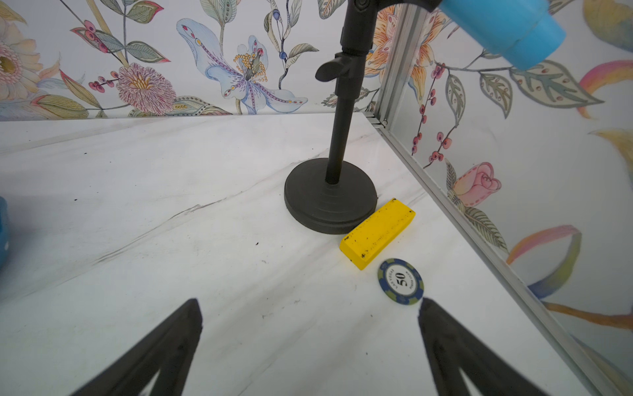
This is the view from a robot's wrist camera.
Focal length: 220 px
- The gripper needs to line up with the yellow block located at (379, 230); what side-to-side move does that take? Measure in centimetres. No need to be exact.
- About 7 centimetres right, I think.
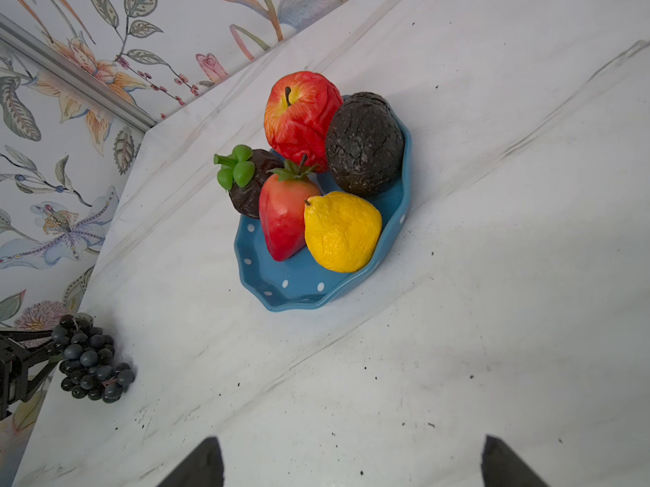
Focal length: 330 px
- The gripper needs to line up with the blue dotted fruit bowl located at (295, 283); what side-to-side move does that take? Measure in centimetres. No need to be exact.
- About 5 centimetres left, I think.
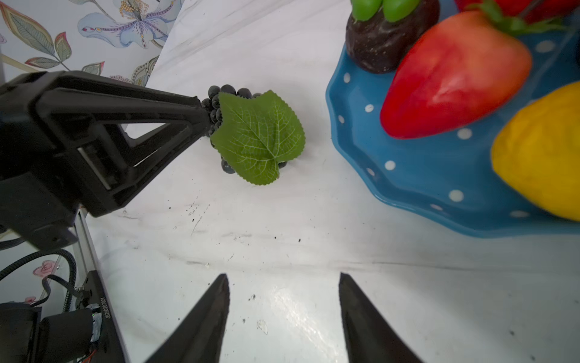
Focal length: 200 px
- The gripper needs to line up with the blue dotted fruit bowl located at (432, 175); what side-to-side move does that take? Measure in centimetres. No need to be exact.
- About 10 centimetres right, I think.
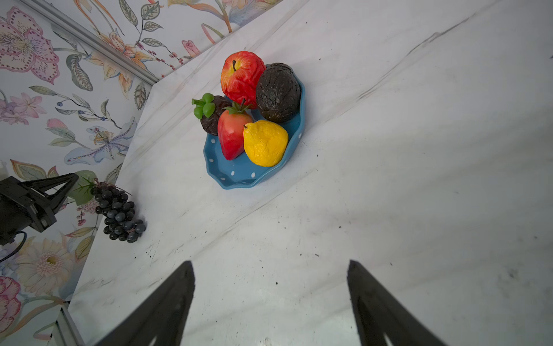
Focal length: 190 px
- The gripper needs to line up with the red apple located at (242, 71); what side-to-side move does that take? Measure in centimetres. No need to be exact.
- About 4 centimetres left, I think.
